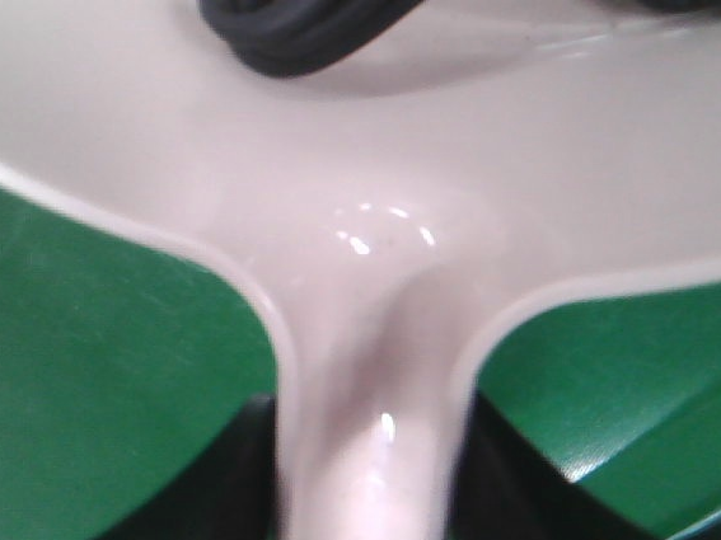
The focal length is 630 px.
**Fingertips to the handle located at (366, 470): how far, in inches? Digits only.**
0.6

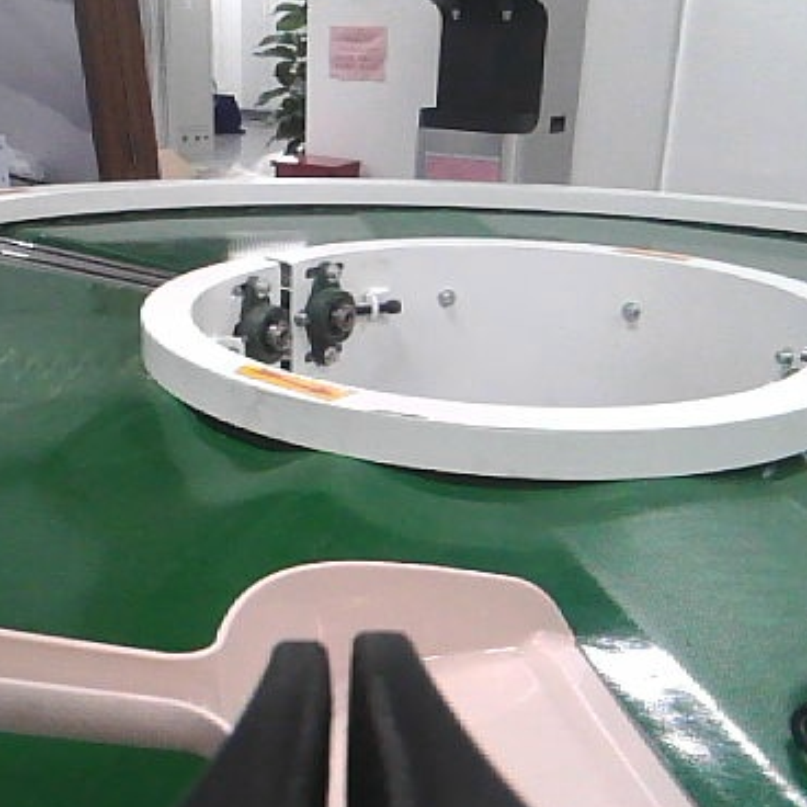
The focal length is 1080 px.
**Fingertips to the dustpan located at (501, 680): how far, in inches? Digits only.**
13.0

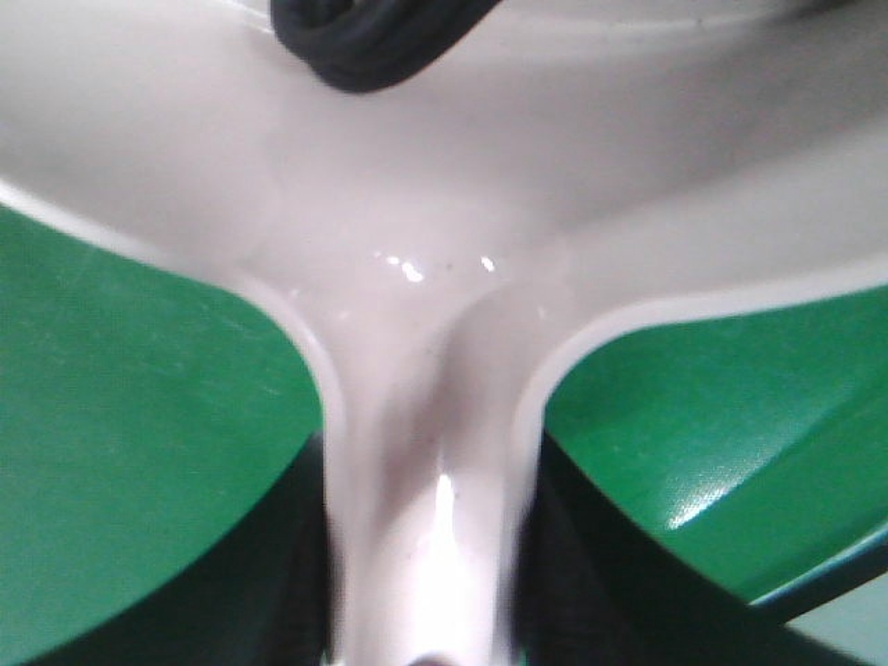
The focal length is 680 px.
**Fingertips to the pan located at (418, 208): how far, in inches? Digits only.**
1.8

